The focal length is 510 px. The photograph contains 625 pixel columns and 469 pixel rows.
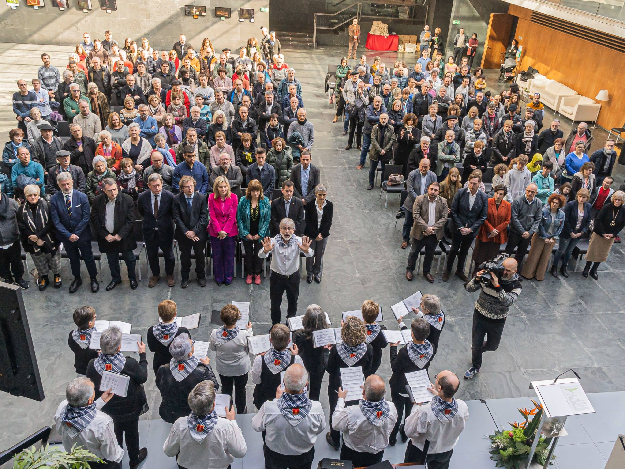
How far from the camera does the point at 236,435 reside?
12.4ft

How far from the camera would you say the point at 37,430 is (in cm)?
480

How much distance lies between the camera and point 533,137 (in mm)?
10371

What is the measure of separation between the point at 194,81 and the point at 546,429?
11.9 metres

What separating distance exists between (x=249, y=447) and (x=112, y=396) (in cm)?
150

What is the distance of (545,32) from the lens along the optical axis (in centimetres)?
1990

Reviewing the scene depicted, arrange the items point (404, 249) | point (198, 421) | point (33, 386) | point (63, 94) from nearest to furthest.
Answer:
point (33, 386) → point (198, 421) → point (404, 249) → point (63, 94)

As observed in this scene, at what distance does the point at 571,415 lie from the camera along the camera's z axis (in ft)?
16.1

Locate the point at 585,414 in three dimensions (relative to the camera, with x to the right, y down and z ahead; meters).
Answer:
(2.94, 1.94, 5.47)

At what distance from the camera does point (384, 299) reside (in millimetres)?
7566

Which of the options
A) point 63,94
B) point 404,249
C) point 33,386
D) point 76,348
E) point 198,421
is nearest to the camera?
point 33,386

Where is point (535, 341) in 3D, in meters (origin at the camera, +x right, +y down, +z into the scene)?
(3.06, 1.46, 6.96)

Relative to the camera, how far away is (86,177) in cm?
810

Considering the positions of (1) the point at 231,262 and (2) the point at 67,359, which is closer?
(2) the point at 67,359

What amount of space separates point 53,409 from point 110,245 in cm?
241

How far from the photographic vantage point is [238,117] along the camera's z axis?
9980 millimetres

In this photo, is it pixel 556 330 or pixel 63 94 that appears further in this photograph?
pixel 63 94

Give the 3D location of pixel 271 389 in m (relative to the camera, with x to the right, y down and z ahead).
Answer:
(-0.38, 1.43, 4.71)

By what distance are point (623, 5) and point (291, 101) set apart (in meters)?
8.58

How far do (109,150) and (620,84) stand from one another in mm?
14849

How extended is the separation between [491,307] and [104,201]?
519cm

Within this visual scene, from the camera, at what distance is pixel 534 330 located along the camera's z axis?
716 centimetres

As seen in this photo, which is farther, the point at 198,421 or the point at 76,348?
the point at 76,348
